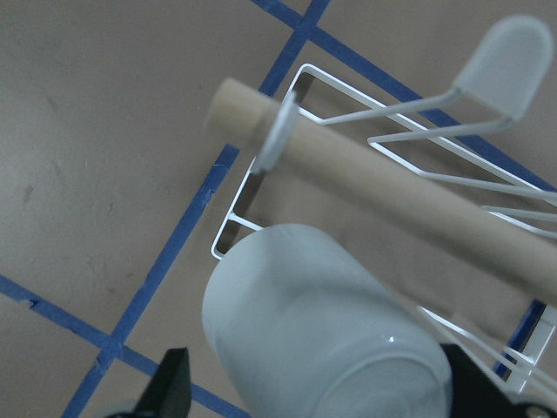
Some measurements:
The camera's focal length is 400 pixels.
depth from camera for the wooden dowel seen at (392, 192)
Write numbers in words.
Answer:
nine centimetres
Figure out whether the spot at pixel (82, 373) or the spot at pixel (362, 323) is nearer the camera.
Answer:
the spot at pixel (362, 323)
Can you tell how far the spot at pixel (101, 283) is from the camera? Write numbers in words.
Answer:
twenty-six centimetres
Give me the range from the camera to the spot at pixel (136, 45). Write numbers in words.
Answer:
twenty-five centimetres
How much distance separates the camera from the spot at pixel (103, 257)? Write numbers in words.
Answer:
twenty-six centimetres
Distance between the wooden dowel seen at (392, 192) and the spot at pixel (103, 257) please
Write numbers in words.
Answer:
twenty-two centimetres
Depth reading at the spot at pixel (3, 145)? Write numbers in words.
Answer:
twenty-five centimetres
